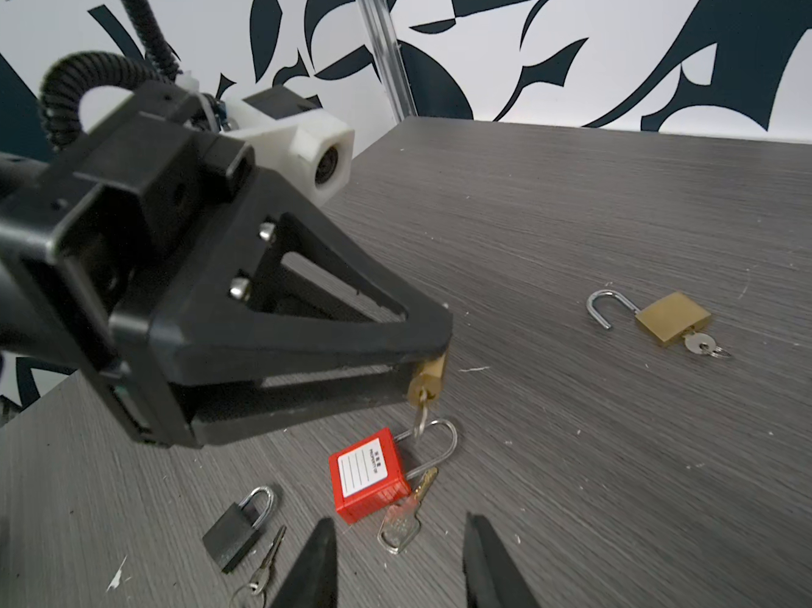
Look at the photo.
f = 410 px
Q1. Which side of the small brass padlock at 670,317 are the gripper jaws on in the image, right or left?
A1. left

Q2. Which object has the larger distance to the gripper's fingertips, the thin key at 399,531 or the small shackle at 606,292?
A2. the small shackle

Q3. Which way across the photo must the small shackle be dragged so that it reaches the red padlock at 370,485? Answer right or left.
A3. left

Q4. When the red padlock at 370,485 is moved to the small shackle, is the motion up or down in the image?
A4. up

